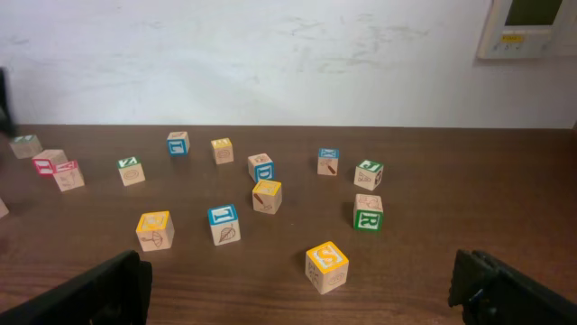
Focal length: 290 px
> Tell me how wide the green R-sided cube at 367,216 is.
~3.2 cm
